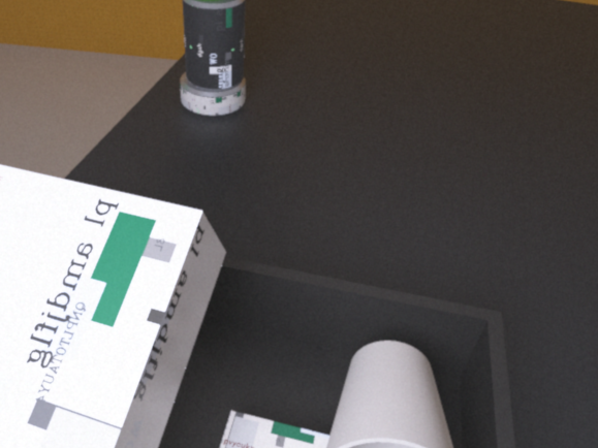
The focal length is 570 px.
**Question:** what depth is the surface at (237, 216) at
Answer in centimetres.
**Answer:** about 59.4 centimeters

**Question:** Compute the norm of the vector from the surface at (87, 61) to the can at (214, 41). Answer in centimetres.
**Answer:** about 215.5 centimeters

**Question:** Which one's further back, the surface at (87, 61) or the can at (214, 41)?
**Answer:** the surface at (87, 61)

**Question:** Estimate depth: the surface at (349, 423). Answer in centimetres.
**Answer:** about 33.7 centimeters

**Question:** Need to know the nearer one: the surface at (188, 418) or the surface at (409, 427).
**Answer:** the surface at (409, 427)

